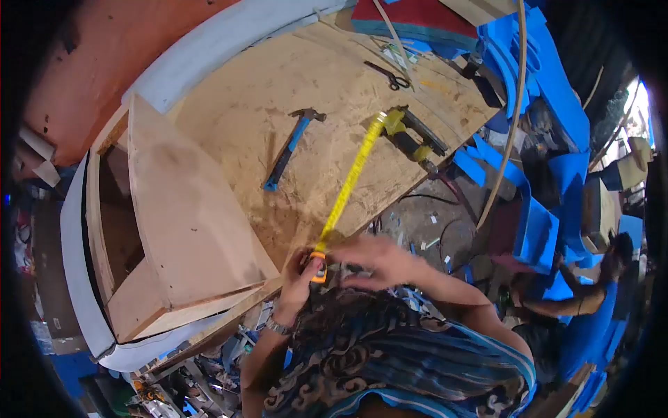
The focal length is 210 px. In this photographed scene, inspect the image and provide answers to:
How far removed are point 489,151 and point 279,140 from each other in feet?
5.46

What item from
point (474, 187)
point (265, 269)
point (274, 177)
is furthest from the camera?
point (474, 187)

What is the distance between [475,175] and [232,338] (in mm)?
2237

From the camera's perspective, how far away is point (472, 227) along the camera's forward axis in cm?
133.9

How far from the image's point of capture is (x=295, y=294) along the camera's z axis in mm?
321

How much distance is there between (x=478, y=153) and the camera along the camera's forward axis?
139.7cm

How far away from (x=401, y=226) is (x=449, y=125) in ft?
2.96

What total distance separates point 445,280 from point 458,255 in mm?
1256

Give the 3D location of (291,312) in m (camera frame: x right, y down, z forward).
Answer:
(-0.078, 0.176, 0.322)

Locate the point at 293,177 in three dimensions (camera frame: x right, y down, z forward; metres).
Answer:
(-0.125, -0.087, 0.590)

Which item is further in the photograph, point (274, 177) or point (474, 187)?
point (474, 187)

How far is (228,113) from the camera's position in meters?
0.67

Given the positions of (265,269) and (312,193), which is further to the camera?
(312,193)

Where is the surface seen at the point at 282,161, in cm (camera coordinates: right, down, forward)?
(-15.7, -13.2, 58.4)

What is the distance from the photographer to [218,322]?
1.634 ft

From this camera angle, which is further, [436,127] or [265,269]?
[436,127]

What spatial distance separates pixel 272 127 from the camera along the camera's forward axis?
631 mm

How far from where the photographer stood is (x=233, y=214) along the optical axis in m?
0.48

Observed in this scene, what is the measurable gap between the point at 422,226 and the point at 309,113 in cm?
110.6

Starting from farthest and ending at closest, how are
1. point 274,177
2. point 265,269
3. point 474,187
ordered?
point 474,187, point 274,177, point 265,269

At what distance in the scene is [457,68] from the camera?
64.1 centimetres

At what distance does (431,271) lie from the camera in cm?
32.8

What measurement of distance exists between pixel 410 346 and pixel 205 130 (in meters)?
0.87
